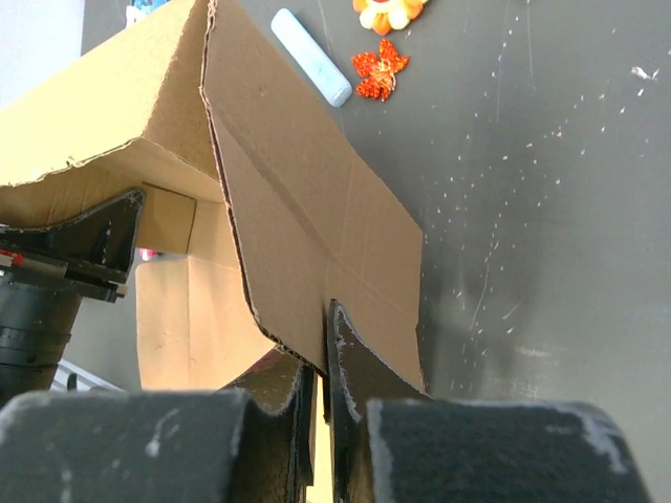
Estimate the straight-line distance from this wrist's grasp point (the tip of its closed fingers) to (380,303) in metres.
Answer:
0.056

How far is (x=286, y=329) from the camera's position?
101 millimetres

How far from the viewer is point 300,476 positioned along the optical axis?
0.191 feet

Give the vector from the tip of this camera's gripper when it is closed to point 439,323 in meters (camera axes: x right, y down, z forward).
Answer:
(0.077, 0.028, 0.139)

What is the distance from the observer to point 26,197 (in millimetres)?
286

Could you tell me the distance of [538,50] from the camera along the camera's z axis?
25.8cm

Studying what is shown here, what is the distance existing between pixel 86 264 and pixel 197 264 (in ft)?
0.357

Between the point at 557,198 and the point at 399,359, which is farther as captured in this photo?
the point at 557,198

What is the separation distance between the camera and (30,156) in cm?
18.5

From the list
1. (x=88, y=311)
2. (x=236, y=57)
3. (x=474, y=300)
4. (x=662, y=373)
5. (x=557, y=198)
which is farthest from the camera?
(x=88, y=311)

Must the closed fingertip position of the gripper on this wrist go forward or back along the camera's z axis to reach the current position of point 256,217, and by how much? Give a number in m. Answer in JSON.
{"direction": "back", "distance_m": 0.042}

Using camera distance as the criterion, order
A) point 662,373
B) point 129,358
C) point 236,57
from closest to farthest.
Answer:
1. point 236,57
2. point 662,373
3. point 129,358

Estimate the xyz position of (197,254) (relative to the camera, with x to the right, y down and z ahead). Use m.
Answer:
(-0.137, -0.001, 0.407)

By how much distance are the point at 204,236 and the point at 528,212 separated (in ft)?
0.938

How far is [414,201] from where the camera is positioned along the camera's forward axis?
0.999ft

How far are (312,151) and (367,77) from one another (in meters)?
0.213

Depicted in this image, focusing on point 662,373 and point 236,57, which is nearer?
point 236,57

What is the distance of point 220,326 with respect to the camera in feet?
1.260

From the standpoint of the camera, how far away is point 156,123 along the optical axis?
4.69 inches

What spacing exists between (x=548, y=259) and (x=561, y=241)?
1.3 centimetres

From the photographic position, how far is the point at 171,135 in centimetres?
12.2

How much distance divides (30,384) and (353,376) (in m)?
0.311

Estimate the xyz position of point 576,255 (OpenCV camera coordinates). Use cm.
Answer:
(14.2, 0.0, 24.0)

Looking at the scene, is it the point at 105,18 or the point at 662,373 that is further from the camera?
the point at 105,18

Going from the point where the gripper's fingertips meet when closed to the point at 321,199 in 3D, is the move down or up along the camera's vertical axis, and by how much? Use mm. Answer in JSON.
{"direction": "up", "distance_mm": 40}

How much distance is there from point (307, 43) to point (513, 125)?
19.4cm

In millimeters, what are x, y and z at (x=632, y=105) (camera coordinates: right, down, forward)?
(166, -84, 227)
